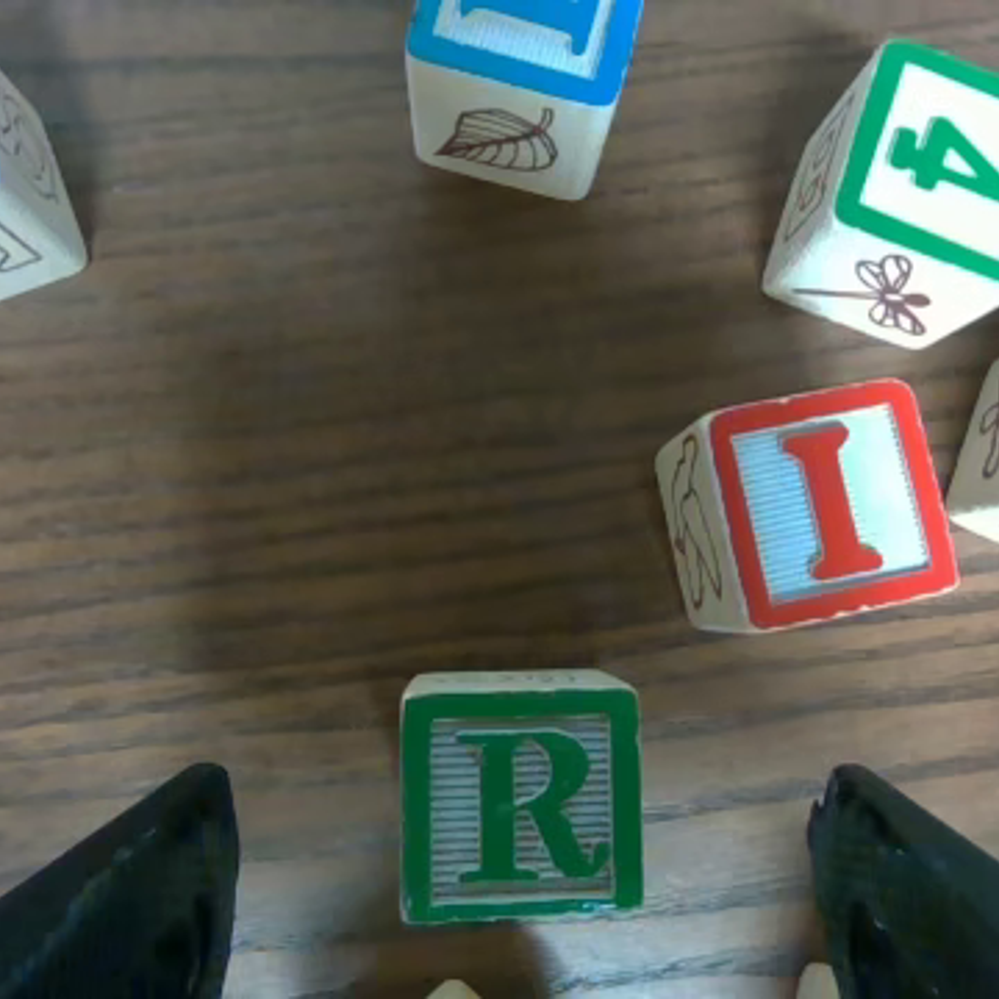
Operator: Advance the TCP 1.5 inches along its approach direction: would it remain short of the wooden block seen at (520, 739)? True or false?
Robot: false
